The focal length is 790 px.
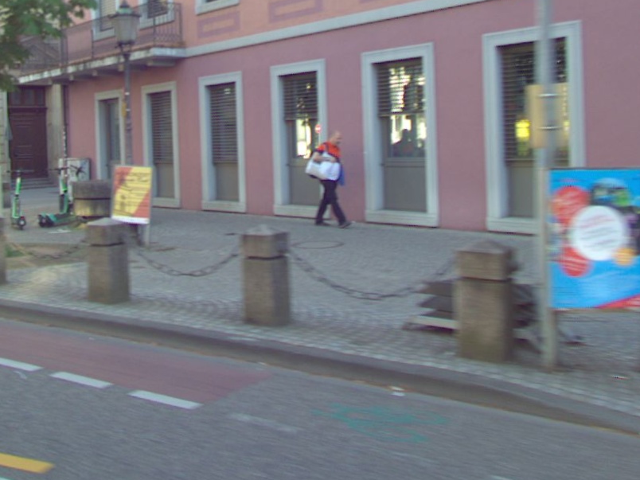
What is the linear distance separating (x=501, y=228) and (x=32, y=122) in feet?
88.2

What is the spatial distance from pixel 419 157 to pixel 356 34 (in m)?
2.40

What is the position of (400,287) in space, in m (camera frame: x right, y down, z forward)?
(0.82, 0.49, 9.11)

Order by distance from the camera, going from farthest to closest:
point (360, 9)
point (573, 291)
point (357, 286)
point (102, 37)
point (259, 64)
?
1. point (102, 37)
2. point (259, 64)
3. point (360, 9)
4. point (357, 286)
5. point (573, 291)

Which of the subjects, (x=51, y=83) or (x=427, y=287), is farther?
(x=51, y=83)

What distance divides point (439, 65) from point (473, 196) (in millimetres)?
2100

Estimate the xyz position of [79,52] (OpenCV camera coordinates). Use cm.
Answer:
(-670, -511, 2127)

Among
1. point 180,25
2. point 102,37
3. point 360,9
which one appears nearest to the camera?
point 360,9

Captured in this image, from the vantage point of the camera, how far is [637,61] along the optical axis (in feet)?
37.0

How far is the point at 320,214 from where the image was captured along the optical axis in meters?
14.4

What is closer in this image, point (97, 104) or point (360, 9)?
point (360, 9)

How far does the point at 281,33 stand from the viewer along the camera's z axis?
15.6 m

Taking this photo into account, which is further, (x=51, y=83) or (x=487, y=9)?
(x=51, y=83)

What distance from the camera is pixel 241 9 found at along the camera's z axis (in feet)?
53.8

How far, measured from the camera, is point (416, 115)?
52.2 feet

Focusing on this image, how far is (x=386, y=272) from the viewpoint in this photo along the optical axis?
1016 centimetres

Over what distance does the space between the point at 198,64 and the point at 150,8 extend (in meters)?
2.67

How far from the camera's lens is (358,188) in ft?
48.5

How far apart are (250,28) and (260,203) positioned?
3544mm

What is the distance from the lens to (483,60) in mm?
12752

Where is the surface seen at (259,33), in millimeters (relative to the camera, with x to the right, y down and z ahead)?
(-1204, -4115, 16104)

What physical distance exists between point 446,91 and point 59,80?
11751mm

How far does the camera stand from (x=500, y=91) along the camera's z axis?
12.6 meters
